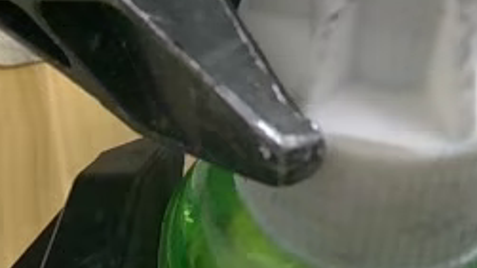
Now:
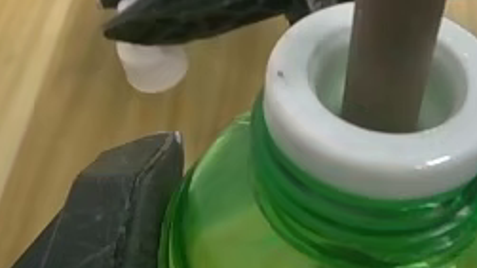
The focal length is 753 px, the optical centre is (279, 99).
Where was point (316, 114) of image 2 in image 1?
moved
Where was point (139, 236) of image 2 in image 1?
on the gripper
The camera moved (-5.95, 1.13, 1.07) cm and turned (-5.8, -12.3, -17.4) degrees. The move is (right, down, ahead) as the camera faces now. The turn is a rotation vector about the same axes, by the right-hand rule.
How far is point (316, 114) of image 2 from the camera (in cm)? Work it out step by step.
Same point in image 1: it moved, so can't triangulate
Depth ≈ 6.7 cm
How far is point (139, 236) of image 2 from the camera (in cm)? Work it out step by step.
Same point in image 1: it moves with the camera, so can't triangulate
Depth ≈ 7.4 cm
